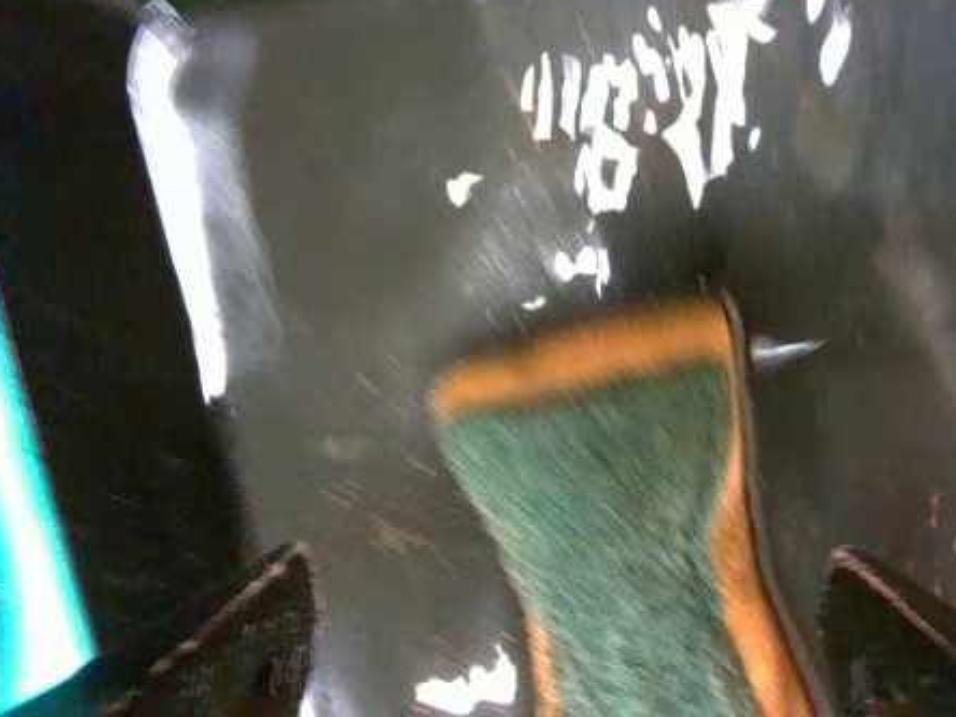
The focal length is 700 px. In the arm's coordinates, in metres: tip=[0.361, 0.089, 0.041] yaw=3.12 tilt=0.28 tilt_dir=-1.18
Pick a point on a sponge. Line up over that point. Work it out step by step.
Sponge: pixel (588, 416)
Where the gripper would land: (592, 464)
Gap right in the image ≈ 0.001 m
Gap up in the image ≈ 0.014 m
Image right, in the arm's axes = (cos(yaw), sin(yaw)) = (cos(3.12), sin(3.12)) = (-1.000, 0.022)
Image up, in the arm's axes = (-sin(yaw), cos(yaw)) = (-0.022, -1.000)
Move = gap right × image right + gap up × image up = 0.001 × (-1.000, 0.022) + 0.014 × (-0.022, -1.000) = (-0.001, -0.014) m
New position = tip + move = (0.361, 0.089) + (-0.001, -0.014) = (0.360, 0.075) m
Distance to move = √((-0.001)² + (-0.014)²) = 0.014 m
Lined up before moving (within 0.02 m)? 0.014 < 0.02, so yes
